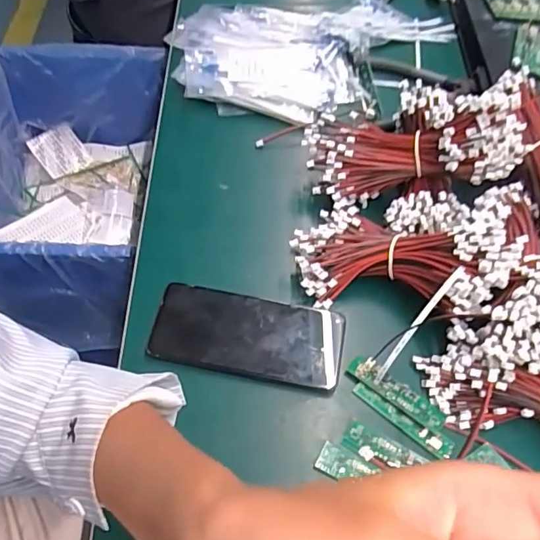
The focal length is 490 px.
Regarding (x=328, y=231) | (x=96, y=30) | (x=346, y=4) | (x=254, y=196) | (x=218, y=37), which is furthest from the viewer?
(x=96, y=30)

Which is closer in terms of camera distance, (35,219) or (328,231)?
(328,231)

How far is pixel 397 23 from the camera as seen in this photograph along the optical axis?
25.47 inches

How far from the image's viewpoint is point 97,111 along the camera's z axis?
88.1 centimetres

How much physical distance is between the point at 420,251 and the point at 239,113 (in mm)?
254

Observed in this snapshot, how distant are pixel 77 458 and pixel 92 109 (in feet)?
2.49

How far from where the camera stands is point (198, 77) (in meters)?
0.54

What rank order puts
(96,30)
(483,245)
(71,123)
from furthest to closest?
(96,30) → (71,123) → (483,245)

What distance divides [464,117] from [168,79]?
30.8 centimetres

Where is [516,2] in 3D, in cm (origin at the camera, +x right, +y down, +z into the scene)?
(27.8, -29.6, 62.4)

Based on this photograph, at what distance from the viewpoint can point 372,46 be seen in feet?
1.99

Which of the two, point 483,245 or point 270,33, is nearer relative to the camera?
point 483,245

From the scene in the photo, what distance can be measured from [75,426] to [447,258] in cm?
29.6

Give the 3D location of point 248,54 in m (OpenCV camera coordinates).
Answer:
(-0.026, -0.224, 0.563)

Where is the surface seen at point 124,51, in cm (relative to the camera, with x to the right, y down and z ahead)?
(-23.0, -33.1, 80.9)

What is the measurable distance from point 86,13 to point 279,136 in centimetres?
64.2

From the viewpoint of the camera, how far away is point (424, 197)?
0.44 meters

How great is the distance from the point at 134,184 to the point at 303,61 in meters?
0.43

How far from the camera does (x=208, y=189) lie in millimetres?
491

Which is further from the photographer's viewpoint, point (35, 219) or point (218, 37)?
point (35, 219)

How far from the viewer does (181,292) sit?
16.54 inches

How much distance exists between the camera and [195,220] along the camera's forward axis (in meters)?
0.47

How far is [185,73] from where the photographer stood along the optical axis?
54.5 cm
